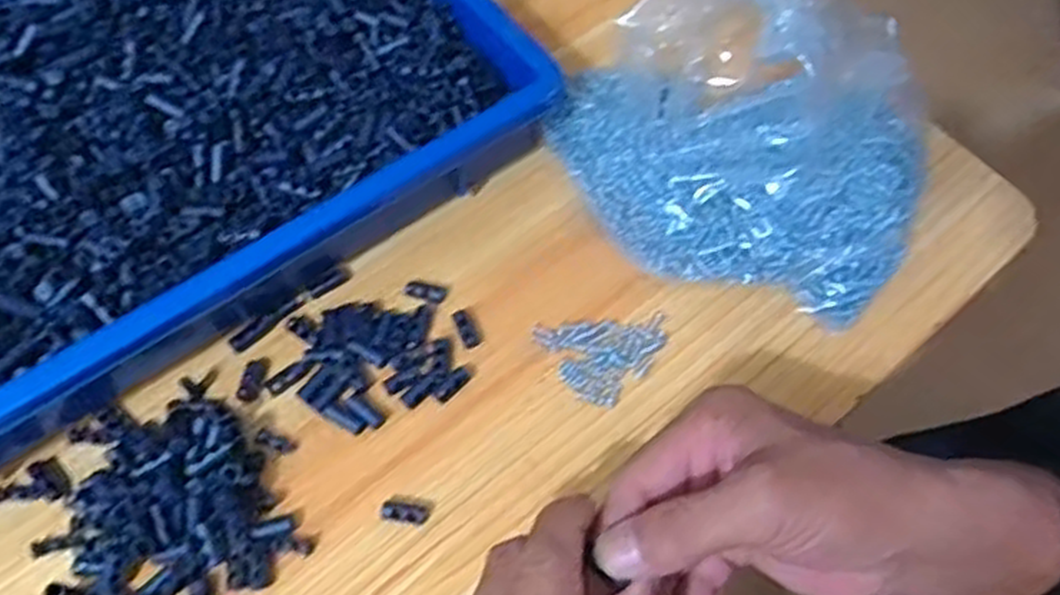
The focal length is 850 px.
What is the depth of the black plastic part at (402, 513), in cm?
36.0
